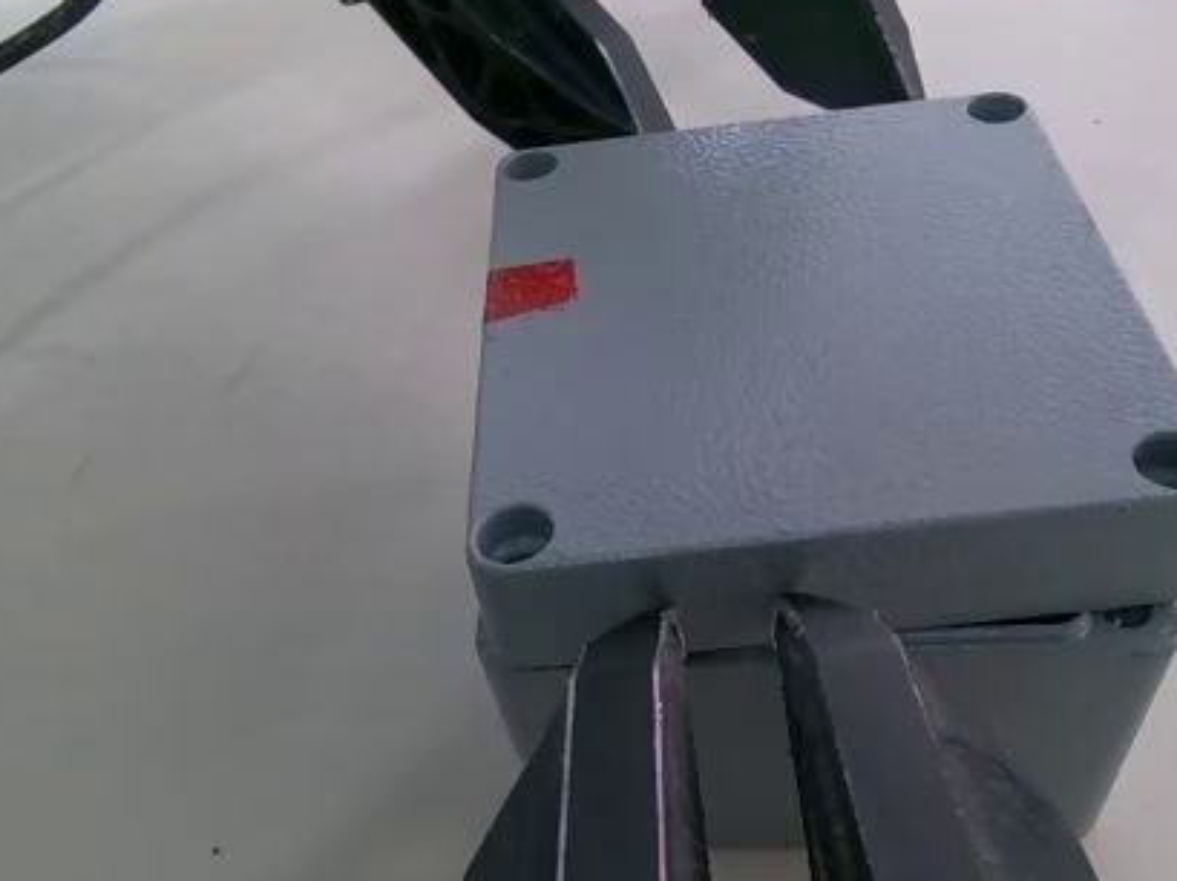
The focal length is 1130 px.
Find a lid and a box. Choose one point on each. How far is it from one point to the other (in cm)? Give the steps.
Lid: at (821, 352), depth ~ 11.4 cm
Box: at (1011, 709), depth ~ 11.4 cm
Gap in the image plane ~ 4.1 cm
Depth gap = 11.4 - 11.4 = 0.0 cm
Straight-line distance = sqrt(gap in the image plane**2 + depth gap**2) = sqrt(4.1**2 + 0.0**2) = 4.1 cm
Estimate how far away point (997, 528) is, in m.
0.098
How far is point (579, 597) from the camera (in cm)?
10.2
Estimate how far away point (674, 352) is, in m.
0.117
